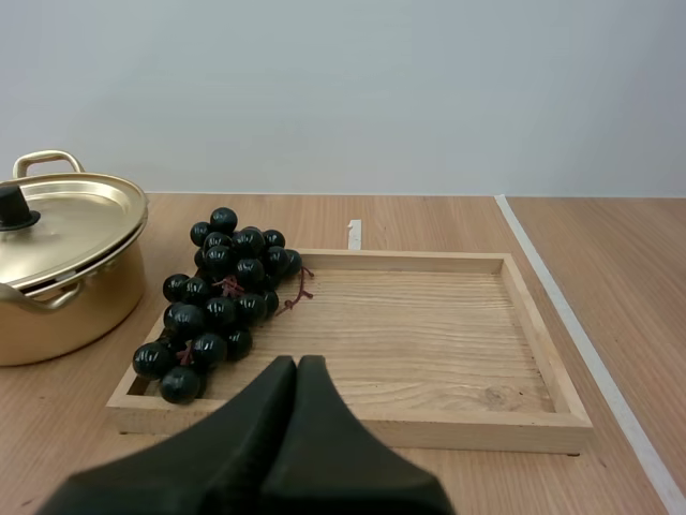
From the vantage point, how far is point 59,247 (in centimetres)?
27.0

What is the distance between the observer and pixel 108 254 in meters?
0.267

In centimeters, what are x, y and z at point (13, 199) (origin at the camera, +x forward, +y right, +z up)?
(27.3, -22.0, 4.1)

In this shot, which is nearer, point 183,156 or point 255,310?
point 255,310

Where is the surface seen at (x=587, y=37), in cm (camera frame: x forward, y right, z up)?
(37.7, 22.1, 20.5)

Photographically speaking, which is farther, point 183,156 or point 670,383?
point 183,156

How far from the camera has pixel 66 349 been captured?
0.924 ft

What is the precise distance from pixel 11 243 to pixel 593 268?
44.3 centimetres

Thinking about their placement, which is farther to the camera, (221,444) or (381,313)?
(381,313)

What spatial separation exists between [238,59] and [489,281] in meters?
0.313

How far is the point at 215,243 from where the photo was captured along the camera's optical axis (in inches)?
12.03

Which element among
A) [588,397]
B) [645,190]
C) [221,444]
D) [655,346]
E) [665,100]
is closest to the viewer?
[221,444]

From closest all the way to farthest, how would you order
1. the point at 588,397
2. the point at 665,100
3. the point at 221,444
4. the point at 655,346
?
the point at 221,444, the point at 588,397, the point at 655,346, the point at 665,100

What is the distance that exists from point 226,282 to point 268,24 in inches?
10.04

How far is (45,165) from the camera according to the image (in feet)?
1.567

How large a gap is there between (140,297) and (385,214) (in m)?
0.248

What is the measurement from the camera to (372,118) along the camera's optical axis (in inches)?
16.95

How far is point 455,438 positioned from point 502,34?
35.1cm

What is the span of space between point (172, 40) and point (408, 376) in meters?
0.374

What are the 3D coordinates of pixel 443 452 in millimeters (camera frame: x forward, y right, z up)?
(227, 53, -105)

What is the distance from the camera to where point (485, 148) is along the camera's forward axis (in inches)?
17.47

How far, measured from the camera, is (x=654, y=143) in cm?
43.2

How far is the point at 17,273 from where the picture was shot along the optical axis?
249 millimetres
